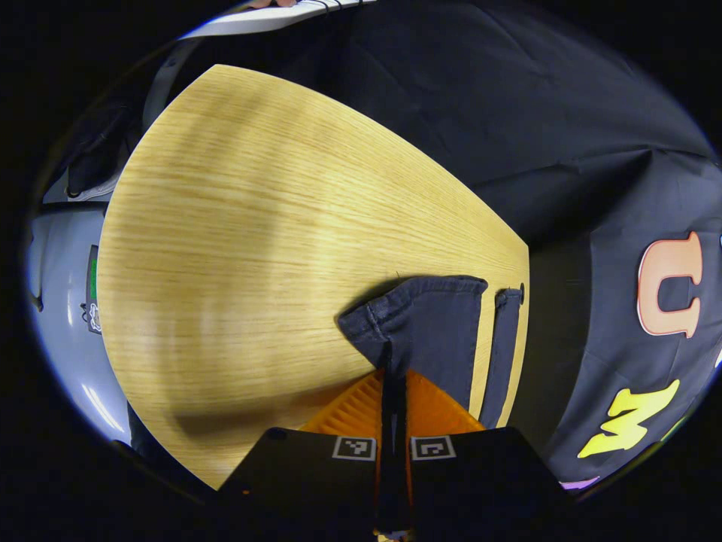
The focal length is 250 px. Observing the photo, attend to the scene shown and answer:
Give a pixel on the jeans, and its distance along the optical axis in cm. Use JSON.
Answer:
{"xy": [435, 339], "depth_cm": 17.8}

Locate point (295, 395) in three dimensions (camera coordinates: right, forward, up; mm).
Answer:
(-35, 103, -70)

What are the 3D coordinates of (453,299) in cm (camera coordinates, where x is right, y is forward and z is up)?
(7.9, 19.6, -2.9)

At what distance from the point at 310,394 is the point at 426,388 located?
0.062 meters

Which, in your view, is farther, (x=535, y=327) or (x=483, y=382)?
(x=535, y=327)

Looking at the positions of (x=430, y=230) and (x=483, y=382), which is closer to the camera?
(x=430, y=230)

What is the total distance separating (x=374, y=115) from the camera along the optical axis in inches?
20.63

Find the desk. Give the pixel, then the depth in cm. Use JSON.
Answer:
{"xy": [240, 226], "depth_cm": 9.2}

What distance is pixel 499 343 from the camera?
1.003 feet

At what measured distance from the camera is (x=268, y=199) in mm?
101

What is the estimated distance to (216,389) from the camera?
0.253 ft

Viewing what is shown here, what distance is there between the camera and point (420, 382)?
0.397 ft

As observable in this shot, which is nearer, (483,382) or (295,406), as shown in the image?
(295,406)

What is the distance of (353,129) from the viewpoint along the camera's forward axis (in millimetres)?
134

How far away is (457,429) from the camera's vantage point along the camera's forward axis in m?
0.071

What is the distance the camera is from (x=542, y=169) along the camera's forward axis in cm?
46.6

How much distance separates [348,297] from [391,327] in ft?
0.121

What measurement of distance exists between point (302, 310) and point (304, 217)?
0.051m

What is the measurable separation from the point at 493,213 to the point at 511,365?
0.325 meters
